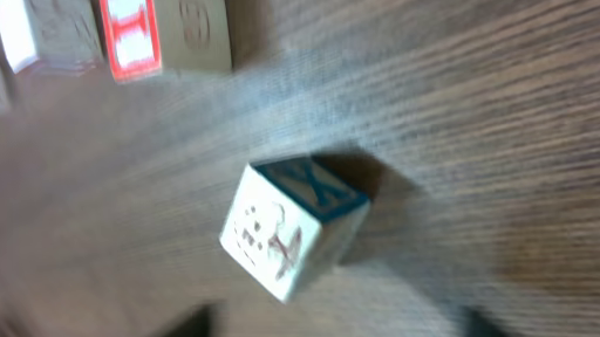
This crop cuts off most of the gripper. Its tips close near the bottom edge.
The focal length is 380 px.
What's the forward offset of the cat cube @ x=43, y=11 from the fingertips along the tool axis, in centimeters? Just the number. 11.1
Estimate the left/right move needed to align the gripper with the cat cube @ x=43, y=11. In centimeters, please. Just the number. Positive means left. +13.1
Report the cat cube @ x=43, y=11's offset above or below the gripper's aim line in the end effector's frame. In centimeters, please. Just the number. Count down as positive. -7.1
